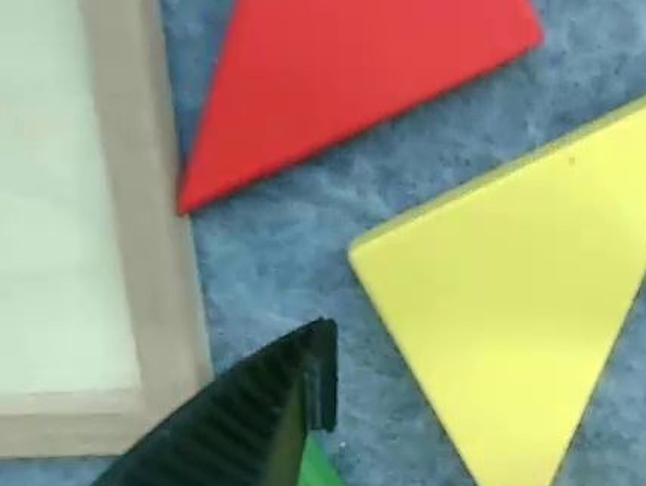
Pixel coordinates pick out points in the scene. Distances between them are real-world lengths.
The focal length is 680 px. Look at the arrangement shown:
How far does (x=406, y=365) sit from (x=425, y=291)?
2.2 centimetres

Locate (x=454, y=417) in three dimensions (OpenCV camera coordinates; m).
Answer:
(0.023, 0.031, 0.122)

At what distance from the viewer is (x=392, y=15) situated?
0.11 m

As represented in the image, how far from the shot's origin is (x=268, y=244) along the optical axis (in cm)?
12.9

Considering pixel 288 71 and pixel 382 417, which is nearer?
pixel 288 71

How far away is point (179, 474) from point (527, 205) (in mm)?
65

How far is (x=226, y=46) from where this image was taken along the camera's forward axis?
11.2 cm

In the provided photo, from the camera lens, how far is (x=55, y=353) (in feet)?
0.46

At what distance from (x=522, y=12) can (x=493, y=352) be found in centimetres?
5.7

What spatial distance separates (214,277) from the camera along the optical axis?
13.3cm

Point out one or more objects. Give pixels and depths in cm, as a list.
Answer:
- tray (123, 76): 11.5 cm
- yellow triangle (545, 288): 11.3 cm

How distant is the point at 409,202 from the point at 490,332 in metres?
0.03

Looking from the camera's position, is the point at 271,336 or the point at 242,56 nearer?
the point at 242,56

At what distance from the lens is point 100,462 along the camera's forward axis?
0.491 feet

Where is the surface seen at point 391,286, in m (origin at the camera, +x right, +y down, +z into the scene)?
(0.012, 0.008, 0.117)

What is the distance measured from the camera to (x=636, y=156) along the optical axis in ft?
0.34

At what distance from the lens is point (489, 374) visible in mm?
119

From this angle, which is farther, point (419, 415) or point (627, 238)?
point (419, 415)
